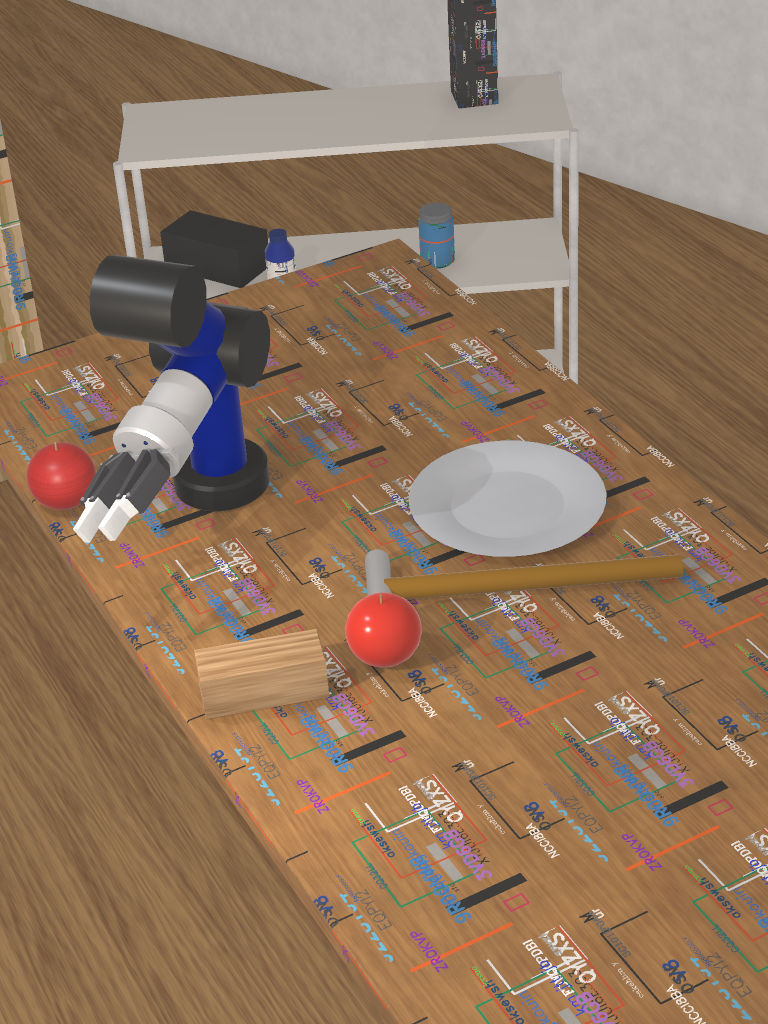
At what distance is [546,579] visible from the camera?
6.842 ft

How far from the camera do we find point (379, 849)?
1806mm

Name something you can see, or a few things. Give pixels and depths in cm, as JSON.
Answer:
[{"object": "plate", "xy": [507, 498], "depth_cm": 223.2}, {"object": "block", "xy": [262, 673], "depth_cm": 194.4}]

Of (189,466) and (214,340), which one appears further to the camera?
(189,466)

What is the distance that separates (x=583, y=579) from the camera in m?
2.087

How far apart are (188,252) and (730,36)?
163.0cm

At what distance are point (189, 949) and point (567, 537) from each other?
112.4 centimetres

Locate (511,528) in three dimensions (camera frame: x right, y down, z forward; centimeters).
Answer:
(14.3, 1.9, 218.6)

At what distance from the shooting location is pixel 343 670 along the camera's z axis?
2013 mm

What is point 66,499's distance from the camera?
2.235 m

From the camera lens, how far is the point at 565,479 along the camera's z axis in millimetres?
2248

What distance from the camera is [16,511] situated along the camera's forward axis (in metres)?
3.877

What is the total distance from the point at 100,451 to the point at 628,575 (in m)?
0.682

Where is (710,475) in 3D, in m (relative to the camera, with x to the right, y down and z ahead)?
(0.645, -0.072, 3.841)

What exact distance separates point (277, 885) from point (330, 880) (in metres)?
1.281

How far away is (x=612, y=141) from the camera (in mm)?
4803

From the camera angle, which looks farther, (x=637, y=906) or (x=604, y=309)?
(x=604, y=309)

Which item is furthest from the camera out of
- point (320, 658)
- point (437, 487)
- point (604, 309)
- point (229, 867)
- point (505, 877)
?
point (604, 309)
